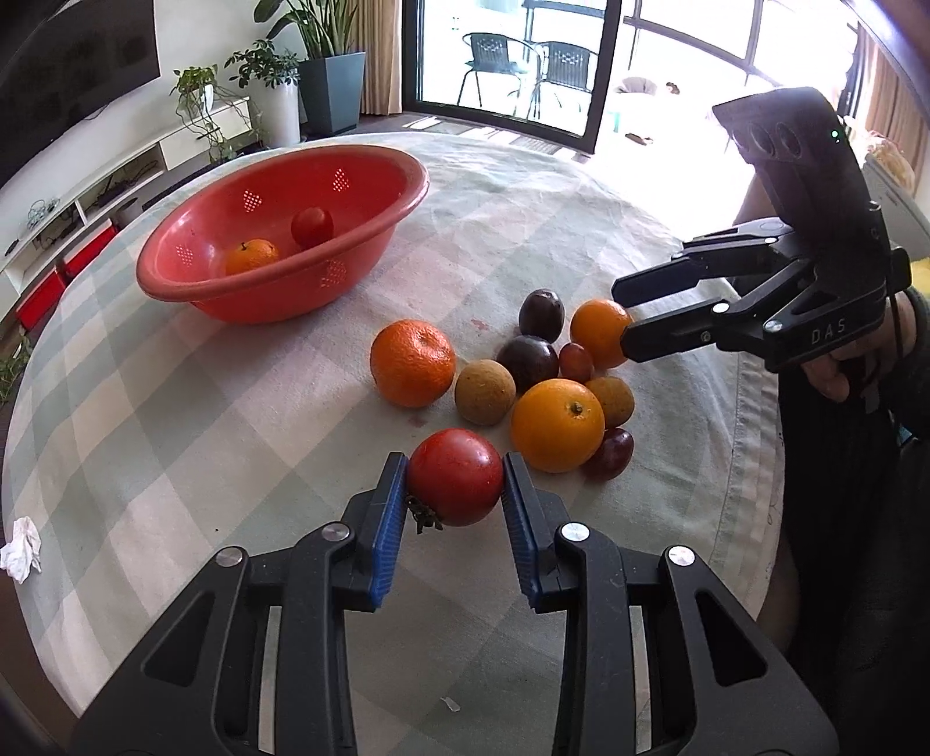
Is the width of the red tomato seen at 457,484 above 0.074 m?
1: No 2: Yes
1
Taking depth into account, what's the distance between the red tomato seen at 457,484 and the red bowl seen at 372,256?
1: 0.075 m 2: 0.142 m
2
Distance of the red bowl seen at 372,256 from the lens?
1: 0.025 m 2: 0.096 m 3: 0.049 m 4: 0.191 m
4
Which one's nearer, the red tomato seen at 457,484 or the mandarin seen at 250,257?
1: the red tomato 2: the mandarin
1
